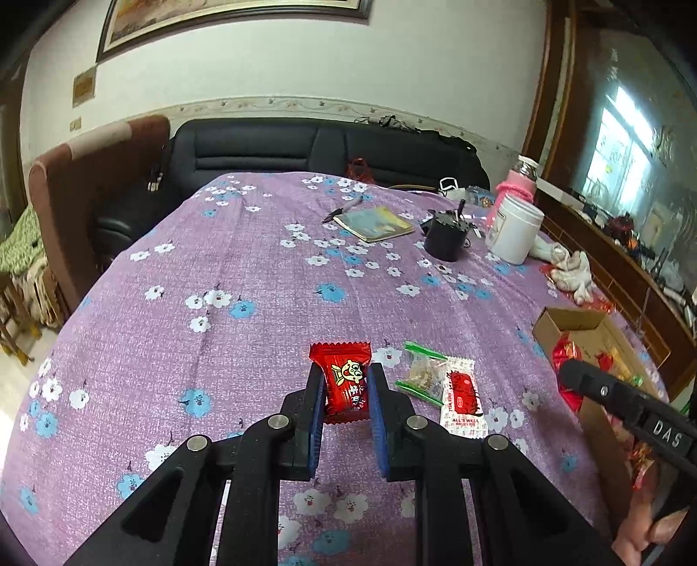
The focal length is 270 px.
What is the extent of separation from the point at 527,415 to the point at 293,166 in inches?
54.23

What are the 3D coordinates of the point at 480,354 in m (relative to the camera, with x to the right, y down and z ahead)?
(0.131, 0.052, 0.231)

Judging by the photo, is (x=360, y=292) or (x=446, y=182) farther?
(x=446, y=182)

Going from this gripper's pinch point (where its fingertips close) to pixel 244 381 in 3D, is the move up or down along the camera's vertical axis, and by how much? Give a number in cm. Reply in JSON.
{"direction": "down", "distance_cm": 2.5}

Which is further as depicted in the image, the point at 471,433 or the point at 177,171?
the point at 177,171

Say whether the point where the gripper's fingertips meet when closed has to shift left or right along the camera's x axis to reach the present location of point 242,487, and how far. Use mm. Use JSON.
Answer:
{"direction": "left", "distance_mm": 25}

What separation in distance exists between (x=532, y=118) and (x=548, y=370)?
1712 mm

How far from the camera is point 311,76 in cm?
112.1

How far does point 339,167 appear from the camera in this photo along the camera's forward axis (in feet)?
3.999

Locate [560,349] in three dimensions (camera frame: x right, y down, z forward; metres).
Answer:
(0.145, 0.033, 0.134)

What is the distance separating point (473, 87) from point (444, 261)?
5.414 ft

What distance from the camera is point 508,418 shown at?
0.182m

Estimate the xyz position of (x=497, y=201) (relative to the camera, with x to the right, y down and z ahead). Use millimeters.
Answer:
(314, -202, 456)

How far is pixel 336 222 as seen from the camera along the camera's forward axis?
40.4cm

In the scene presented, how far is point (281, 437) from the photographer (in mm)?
73

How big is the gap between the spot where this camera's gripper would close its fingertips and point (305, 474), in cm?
6.8

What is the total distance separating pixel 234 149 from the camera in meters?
1.148

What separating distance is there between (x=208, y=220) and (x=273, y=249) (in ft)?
0.424

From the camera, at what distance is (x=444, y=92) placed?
118.7 centimetres

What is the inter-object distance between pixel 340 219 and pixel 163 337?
0.988 feet

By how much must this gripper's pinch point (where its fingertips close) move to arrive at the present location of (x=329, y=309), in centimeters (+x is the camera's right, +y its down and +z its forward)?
(-1.4, -2.6, 12.1)

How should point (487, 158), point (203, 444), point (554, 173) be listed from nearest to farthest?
1. point (203, 444)
2. point (554, 173)
3. point (487, 158)

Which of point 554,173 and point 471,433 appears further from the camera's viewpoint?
point 554,173

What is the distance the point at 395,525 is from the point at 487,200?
129.2 centimetres

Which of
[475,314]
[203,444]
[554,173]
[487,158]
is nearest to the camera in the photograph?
[203,444]

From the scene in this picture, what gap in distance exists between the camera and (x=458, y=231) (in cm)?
33.8

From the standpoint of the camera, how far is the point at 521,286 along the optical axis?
34.8 centimetres
